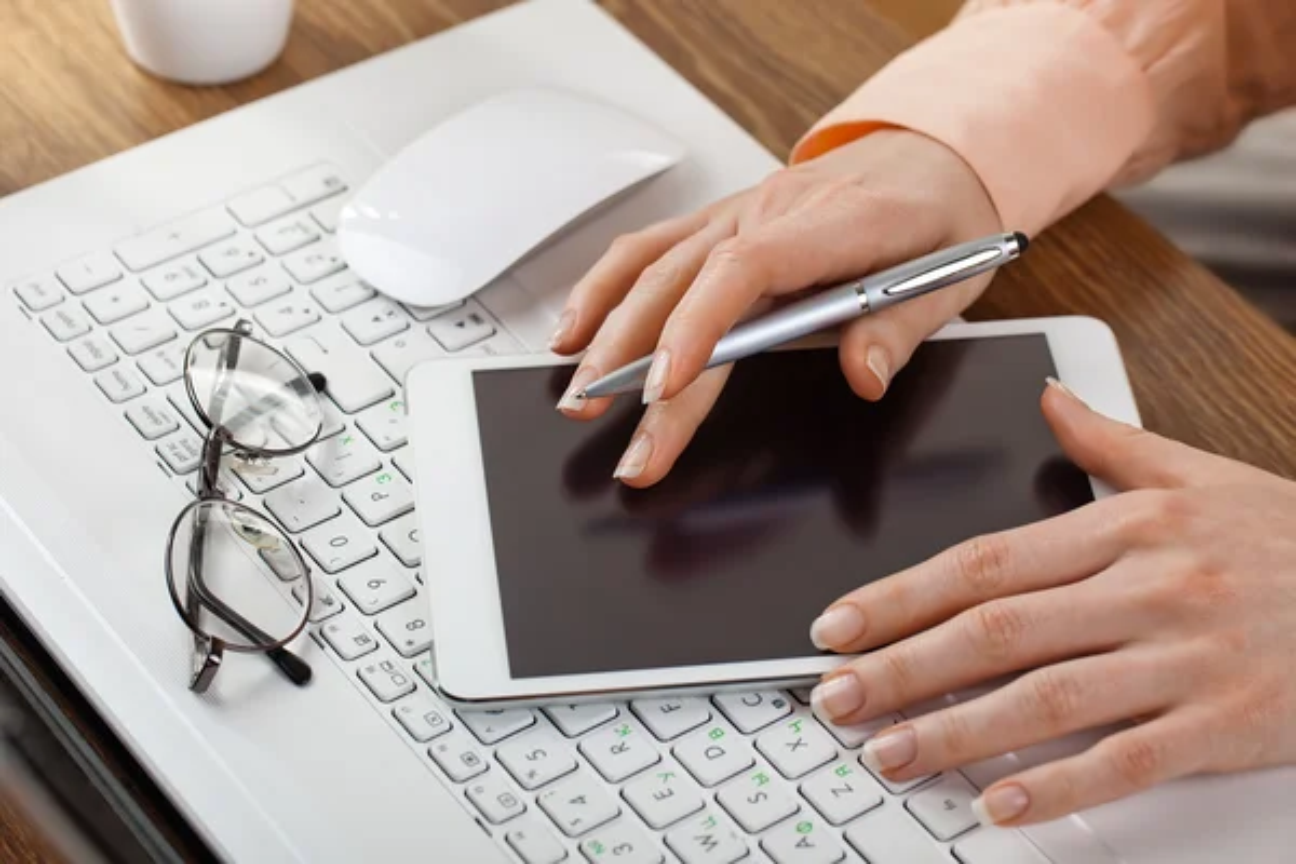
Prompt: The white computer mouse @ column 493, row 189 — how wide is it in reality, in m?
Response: 0.047

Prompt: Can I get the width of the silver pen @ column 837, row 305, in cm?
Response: 1.1

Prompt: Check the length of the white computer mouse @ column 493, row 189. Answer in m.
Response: 0.100

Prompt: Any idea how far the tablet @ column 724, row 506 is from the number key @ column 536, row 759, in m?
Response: 0.093

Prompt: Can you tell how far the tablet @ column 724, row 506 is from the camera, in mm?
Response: 719

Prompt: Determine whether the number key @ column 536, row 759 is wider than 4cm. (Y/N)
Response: N

